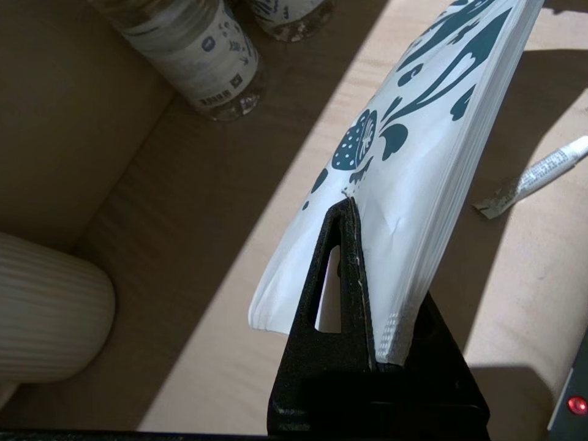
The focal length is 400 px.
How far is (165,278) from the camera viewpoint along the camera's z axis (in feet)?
0.994

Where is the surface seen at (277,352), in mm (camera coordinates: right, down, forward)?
(-10, 83, 248)

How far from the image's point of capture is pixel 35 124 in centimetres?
28.7

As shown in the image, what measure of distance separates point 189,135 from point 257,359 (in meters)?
0.200

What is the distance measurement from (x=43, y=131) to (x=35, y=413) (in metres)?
0.206

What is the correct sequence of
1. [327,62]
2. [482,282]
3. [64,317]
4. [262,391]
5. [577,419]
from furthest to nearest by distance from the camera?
[577,419] → [327,62] → [64,317] → [262,391] → [482,282]

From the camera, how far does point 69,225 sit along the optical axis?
34.1 cm

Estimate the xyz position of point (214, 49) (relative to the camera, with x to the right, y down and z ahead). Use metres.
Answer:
(-0.053, -0.115, 0.272)

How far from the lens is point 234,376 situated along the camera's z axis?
0.830ft

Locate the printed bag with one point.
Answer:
[419,141]

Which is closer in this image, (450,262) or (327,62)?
(450,262)

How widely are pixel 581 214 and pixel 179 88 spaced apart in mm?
277

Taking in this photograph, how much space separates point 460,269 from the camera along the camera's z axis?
0.733ft

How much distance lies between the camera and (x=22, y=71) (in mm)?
268

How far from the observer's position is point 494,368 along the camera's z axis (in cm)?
20.1

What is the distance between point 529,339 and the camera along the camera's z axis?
20.0cm

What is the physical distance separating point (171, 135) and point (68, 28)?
0.345 feet

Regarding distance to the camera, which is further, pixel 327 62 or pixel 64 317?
pixel 327 62
